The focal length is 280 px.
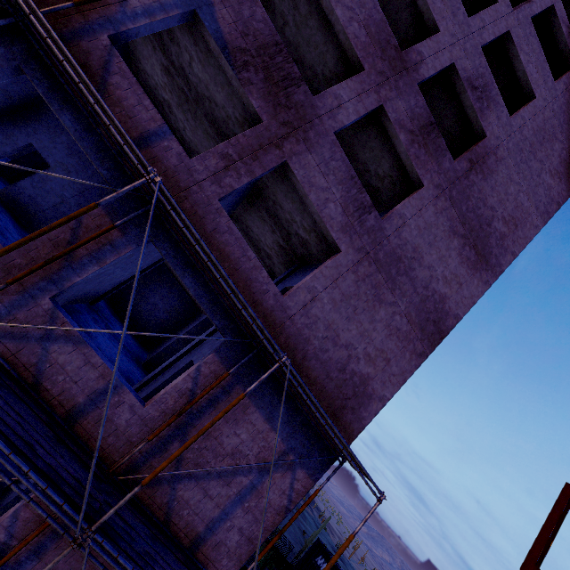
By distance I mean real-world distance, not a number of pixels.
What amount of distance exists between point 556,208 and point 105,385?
1758 centimetres

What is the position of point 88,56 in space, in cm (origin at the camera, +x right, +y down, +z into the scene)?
(-410, -477, 595)

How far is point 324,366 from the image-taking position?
7.82m

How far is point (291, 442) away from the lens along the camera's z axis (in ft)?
24.2

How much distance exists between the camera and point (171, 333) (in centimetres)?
1734

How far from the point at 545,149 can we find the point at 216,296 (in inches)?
595

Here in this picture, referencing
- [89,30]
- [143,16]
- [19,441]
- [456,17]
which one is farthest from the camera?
[456,17]

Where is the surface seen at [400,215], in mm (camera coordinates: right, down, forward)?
(3645, -2210, 9008)

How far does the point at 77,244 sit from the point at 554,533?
20.0m

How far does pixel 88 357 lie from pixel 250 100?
7070 mm

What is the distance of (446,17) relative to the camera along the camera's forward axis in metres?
10.1

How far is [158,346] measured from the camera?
1630 centimetres

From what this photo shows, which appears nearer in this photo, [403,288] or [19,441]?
[19,441]

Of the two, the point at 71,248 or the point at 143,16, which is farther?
the point at 143,16

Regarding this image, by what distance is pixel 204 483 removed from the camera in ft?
21.5

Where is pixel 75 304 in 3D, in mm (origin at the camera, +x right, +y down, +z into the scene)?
(-7814, 713, 10617)

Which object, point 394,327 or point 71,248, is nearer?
point 71,248

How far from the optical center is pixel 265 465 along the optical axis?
23.3 ft

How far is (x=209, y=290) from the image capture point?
673 centimetres

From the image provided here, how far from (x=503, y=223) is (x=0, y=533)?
16.3 meters

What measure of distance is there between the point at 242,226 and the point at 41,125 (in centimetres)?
937

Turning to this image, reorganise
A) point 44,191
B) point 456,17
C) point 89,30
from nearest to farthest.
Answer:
point 89,30, point 456,17, point 44,191

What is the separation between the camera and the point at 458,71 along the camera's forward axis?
10242 mm
